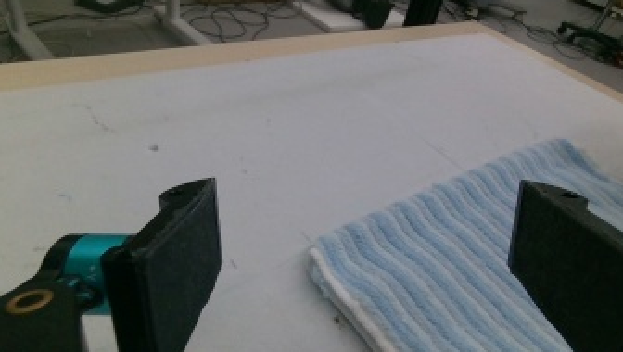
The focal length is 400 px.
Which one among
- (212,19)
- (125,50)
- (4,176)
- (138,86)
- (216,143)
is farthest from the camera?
(212,19)

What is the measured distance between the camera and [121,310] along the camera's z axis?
0.211ft

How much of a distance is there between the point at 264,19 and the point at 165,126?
6.480ft

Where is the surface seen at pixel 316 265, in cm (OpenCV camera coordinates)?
(0.2, 4.5, 20.2)

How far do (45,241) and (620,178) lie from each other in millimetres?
427

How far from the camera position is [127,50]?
1589mm

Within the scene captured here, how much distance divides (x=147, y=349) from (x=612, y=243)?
0.08 metres

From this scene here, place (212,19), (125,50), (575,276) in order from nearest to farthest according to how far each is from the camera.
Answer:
(575,276) → (125,50) → (212,19)

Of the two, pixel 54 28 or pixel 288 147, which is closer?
pixel 288 147

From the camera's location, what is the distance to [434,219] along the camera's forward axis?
0.25m

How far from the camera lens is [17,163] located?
22.1cm

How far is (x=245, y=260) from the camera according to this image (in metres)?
0.20

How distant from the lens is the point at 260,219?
0.731 feet

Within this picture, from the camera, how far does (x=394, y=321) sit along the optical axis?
18.8cm

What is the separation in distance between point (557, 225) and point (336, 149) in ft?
0.70

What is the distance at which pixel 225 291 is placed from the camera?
0.18 metres

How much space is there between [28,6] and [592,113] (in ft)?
6.82

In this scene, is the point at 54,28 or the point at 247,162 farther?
the point at 54,28

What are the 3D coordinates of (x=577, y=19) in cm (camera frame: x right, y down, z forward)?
(222.1, -130.8, 327.1)

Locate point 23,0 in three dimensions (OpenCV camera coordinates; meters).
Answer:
(-1.229, -0.748, 1.753)

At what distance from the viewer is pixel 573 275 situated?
7.4cm

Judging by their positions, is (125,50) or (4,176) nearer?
(4,176)

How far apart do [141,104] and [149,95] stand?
0.01 m
